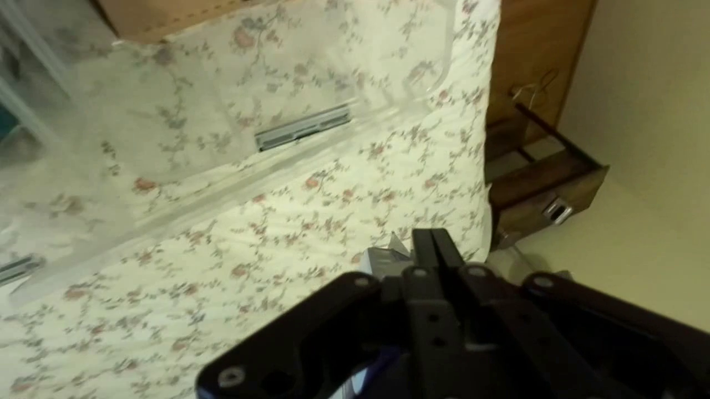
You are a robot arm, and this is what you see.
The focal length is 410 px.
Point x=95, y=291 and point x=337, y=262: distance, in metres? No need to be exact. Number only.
0.52

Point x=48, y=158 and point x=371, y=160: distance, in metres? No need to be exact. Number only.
0.55

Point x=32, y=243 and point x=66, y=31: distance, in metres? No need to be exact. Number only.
0.35

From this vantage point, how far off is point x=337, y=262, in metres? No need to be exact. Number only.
1.04

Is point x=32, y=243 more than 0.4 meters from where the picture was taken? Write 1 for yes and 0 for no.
1

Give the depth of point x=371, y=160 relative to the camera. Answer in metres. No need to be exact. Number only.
0.86

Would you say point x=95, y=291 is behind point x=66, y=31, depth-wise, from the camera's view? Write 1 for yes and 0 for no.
1

